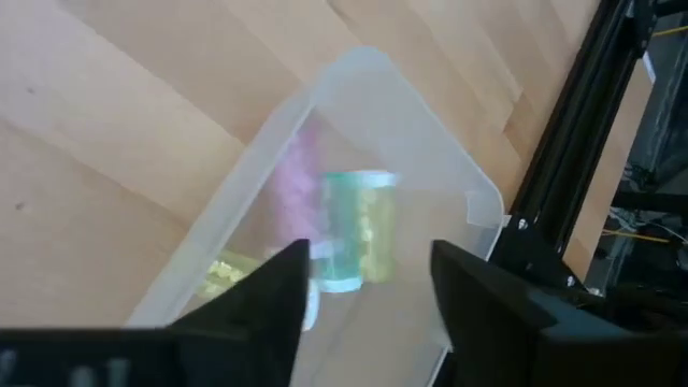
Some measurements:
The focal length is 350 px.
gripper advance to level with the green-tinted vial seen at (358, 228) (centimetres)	9
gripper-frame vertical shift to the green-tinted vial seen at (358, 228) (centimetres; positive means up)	-4
